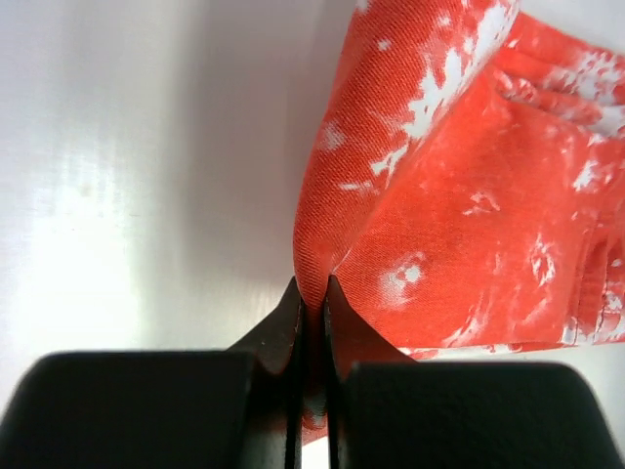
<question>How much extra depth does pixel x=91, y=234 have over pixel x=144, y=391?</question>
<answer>14.7 cm</answer>
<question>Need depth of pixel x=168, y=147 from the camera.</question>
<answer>18.3 cm</answer>
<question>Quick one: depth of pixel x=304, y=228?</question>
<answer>12.0 cm</answer>
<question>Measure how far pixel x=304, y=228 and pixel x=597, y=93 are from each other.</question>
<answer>27.1 cm</answer>
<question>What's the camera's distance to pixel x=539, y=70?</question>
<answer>24.9 cm</answer>
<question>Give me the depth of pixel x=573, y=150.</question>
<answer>26.3 cm</answer>
